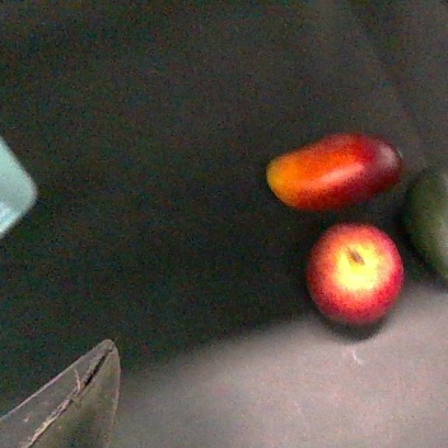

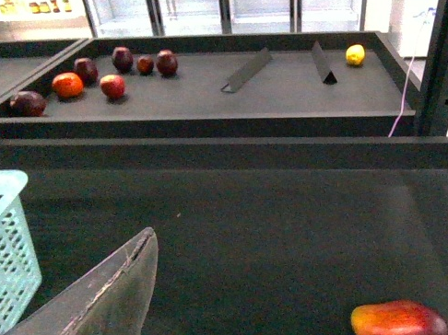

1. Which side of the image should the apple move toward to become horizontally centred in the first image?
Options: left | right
left
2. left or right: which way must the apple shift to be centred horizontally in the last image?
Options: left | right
right
